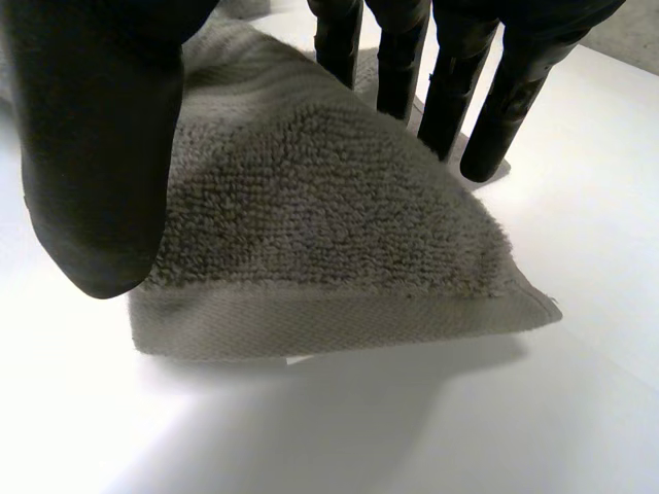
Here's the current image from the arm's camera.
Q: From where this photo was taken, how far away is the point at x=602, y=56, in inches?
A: 21.1 in.
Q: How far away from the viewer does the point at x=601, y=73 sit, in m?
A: 0.486 m.
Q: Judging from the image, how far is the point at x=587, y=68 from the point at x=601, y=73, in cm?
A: 1.7 cm.
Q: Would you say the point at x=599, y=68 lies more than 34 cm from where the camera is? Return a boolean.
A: True
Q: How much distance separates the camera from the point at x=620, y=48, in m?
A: 0.541 m.
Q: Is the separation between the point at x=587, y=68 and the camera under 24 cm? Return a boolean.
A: False
